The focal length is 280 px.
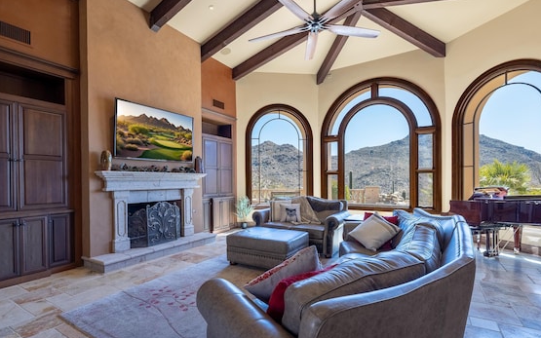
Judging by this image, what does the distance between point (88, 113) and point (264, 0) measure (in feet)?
10.8

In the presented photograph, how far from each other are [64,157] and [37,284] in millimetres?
1642

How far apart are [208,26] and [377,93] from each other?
387 centimetres

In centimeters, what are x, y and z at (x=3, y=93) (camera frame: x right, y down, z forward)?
(-313, -88, 328)

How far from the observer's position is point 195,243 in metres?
5.03

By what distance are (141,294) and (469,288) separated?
9.63 ft

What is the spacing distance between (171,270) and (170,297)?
3.06ft

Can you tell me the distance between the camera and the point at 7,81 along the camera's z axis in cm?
371

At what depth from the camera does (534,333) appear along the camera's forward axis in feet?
7.49

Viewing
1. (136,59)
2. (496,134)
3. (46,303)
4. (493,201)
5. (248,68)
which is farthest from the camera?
(248,68)

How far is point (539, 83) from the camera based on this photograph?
15.5 feet

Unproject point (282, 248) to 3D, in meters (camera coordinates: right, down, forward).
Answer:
(0.14, 1.02, 3.61)

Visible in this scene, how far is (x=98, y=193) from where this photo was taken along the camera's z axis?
3.98m

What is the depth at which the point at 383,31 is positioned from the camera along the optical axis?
5659 millimetres

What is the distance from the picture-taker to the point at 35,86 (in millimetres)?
3974

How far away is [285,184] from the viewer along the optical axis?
24.7ft

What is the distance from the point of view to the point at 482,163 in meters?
5.48

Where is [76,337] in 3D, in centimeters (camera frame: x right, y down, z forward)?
(-153, 133, 217)

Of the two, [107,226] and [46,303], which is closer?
[46,303]

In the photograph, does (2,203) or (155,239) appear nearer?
(2,203)

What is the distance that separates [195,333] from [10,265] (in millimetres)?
2675

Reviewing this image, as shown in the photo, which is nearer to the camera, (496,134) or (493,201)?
(493,201)

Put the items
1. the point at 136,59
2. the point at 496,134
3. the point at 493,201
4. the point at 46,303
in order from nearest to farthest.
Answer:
the point at 46,303 → the point at 493,201 → the point at 136,59 → the point at 496,134
